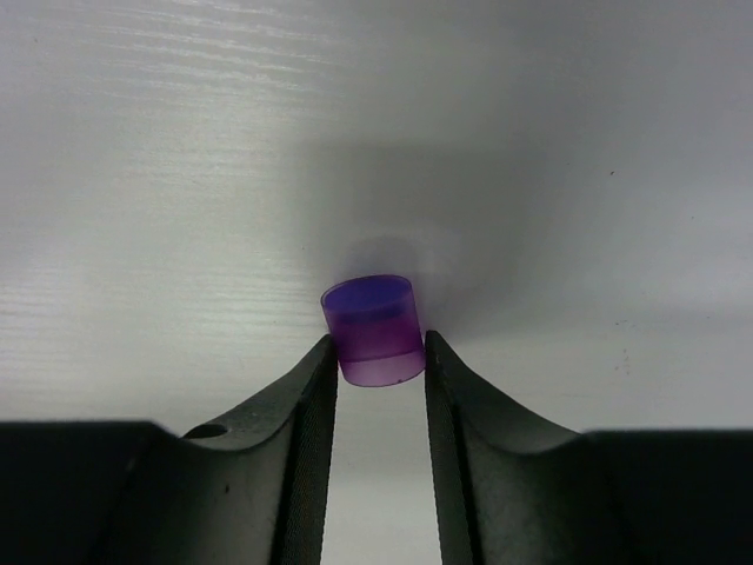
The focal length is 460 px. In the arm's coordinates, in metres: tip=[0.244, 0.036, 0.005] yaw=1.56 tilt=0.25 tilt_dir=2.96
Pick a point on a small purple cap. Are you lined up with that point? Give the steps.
Small purple cap: at (370, 311)
Going straight down, the gripper lands at: (378, 342)
Error right in the picture ≈ -0.002 m
Error up in the picture ≈ 0.020 m
Picture right, in the arm's axes = (cos(yaw), sin(yaw)) = (cos(1.56), sin(1.56)) = (0.011, 1.000)
Picture up, in the arm's axes = (-sin(yaw), cos(yaw)) = (-1.000, 0.011)
Move = error right × picture right + error up × picture up = -0.002 × (0.011, 1.000) + 0.020 × (-1.000, 0.011) = (-0.020, -0.002) m
New position = tip + move = (0.244, 0.036) + (-0.020, -0.002) = (0.224, 0.034) m
Distance to move = √((-0.020)² + (-0.002)²) = 0.02010 m
Lined up (within 0.02 m)? 0.02010 ≥ 0.02, so no
